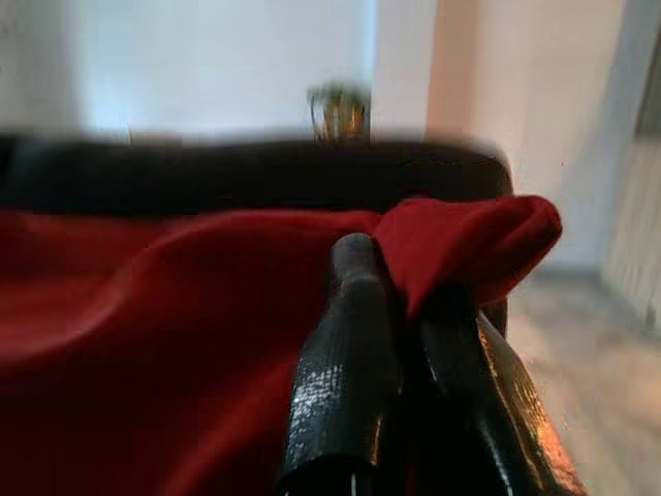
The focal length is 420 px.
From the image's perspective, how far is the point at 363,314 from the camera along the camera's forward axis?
0.062 m

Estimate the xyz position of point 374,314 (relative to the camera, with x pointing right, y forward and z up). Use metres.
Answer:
(0.006, 0.062, -0.011)

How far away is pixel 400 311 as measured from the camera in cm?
6.7

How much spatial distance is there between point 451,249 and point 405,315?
1.3 centimetres

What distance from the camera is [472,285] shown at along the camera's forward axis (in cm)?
6.8

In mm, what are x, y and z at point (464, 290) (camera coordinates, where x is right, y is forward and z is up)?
(21, 66, -8)

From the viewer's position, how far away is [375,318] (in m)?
0.062

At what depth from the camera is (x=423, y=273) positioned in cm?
6.8

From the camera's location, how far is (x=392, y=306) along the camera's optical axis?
2.60 inches

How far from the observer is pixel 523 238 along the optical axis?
0.221ft

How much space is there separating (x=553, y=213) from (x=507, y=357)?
0.026 meters

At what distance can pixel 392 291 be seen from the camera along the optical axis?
6.9 centimetres

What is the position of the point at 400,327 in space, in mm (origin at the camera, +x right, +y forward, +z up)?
(11, 65, -13)

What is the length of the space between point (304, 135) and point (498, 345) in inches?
19.52

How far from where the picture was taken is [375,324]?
0.199 ft
